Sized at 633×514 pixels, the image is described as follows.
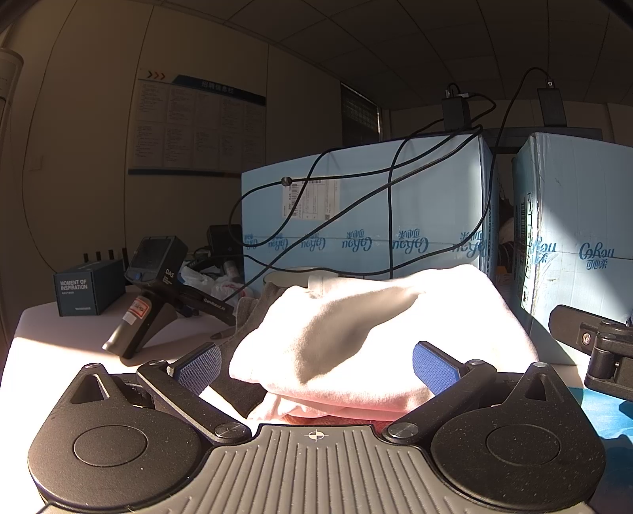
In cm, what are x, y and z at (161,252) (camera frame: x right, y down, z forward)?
(-21.3, -2.8, 36.1)

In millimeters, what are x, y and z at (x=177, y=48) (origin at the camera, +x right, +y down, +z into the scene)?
(-1041, -1675, 1534)

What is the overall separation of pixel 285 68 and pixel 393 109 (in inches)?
84.01

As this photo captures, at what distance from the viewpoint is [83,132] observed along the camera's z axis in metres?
1.199

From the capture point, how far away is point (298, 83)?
2538 mm

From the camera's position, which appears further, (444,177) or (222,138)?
(222,138)

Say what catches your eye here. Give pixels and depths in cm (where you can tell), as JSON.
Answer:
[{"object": "desk", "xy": [59, 335]}, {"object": "grey cloth", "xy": [253, 312]}, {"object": "small dark blue box", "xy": [89, 291], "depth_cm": 47.6}, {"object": "white garment", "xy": [375, 335], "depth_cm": 22.0}]

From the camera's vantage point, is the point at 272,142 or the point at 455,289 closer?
the point at 455,289

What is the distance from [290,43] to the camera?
7.180 feet

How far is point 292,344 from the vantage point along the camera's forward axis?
0.192 metres

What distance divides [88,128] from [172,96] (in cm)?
65.4

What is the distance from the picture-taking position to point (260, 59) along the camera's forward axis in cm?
212.8

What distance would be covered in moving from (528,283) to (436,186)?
169mm

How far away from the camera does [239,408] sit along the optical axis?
0.192 m

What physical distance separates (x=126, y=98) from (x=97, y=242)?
95.3cm

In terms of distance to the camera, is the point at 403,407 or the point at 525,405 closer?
the point at 525,405

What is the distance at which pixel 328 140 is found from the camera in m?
2.994

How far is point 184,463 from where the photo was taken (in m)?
0.048
